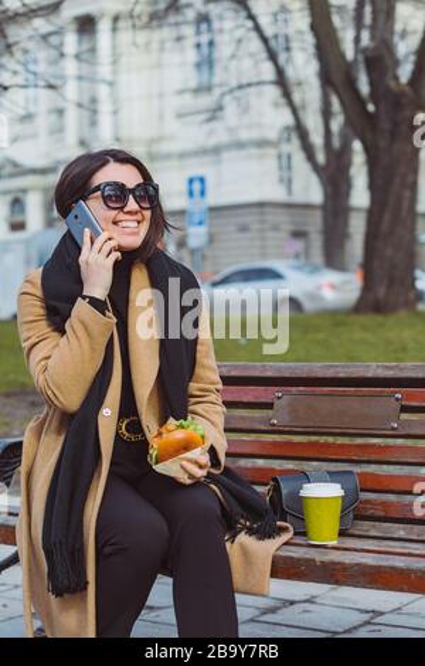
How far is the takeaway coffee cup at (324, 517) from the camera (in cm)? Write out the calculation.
Edges: (321, 482), (321, 545)
Actual span ≈ 18.5 cm
Apparent span = 545 − 482 = 63 px
Focal length ≈ 1390 px
Depth = focal length × actual span ÷ apparent span = 1390 × 18.5 ÷ 63 = 408.2 cm
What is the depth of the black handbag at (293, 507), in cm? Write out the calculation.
Edges: (268, 498), (359, 498)
Actual span ≈ 28.4 cm
Apparent span = 359 − 268 = 91 px
Depth = focal length × actual span ÷ apparent span = 1390 × 28.4 ÷ 91 = 433.8 cm
